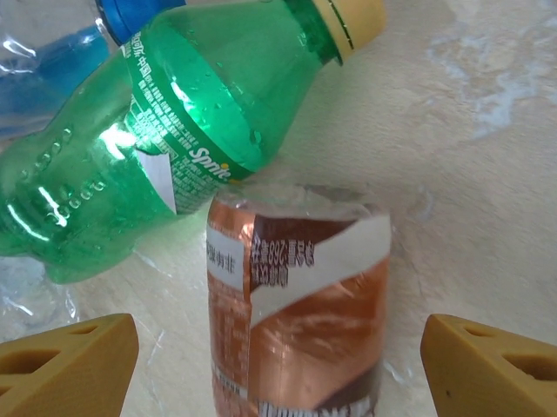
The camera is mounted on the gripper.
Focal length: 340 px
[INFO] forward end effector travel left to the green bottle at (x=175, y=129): 2.8 cm.
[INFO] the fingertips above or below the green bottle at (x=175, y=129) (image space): Below.
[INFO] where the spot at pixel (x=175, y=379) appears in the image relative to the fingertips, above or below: Below.
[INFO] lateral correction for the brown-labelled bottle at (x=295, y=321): Right by 0.4 cm.
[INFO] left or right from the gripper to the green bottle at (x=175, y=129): Left.
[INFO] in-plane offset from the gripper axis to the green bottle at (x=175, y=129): Left by 3.0 cm / up by 4.8 cm.
